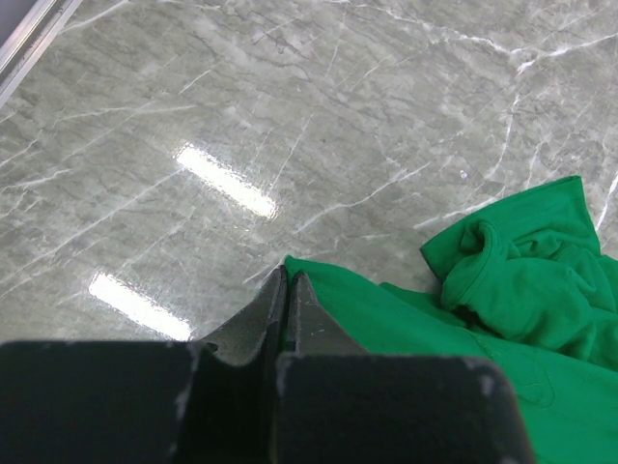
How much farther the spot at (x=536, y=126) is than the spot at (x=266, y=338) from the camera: 26 centimetres.
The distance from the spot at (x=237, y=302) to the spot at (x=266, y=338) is 22 centimetres.
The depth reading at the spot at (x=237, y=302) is 30 centimetres.
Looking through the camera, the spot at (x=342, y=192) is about 31 centimetres away.
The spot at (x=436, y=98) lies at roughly 33 centimetres from the camera.
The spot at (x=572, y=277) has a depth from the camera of 29 centimetres.
